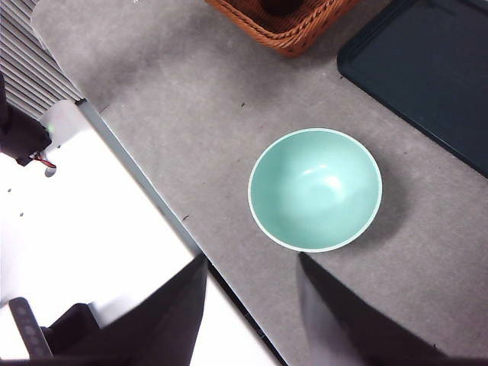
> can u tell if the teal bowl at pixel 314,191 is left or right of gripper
right
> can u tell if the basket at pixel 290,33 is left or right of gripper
right
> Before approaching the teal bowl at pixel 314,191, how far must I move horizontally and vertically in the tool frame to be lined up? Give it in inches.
right: 2.7, down: 2.7
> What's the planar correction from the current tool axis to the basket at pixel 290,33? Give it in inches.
right: 1.7, up: 3.4
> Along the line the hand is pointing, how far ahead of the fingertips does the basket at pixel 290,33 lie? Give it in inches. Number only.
11.8
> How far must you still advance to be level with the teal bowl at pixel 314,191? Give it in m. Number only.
0.234
